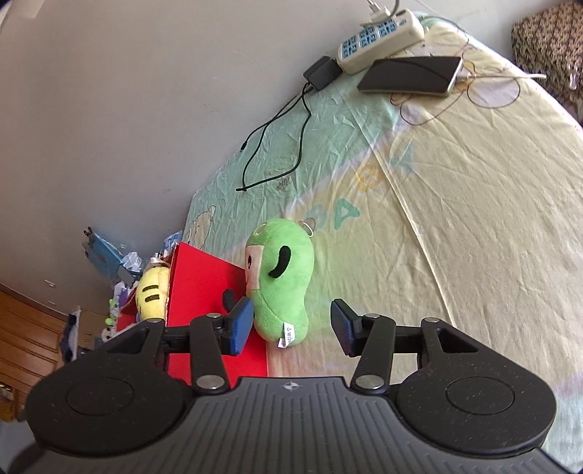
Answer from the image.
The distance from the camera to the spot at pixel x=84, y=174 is 26.0 inches.
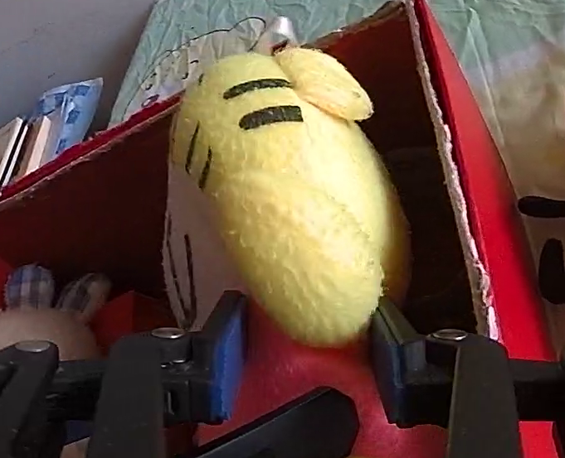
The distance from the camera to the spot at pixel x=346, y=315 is 4.8 inches.
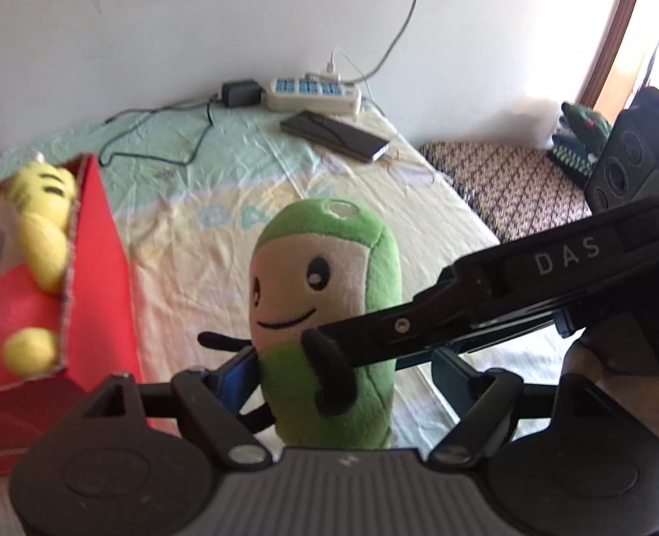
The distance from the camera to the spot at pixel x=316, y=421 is 4.7 inches.
